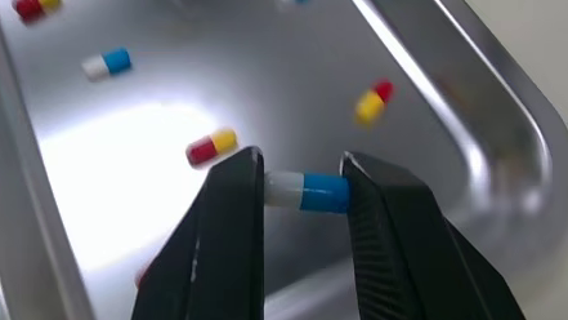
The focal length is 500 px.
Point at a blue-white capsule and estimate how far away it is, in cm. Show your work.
Position in the image: (107, 65)
Edges: (83, 72), (129, 58)
Span in the image = sqrt((129 - 83)**2 + (72 - 58)**2) = 48 px
True span ~ 2.1 cm
Distance = focal length * true span / span in the image = 500 * 2.1 / 48 = 21.9 cm
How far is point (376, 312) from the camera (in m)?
0.072
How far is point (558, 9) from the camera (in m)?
0.250
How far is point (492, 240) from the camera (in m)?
0.187
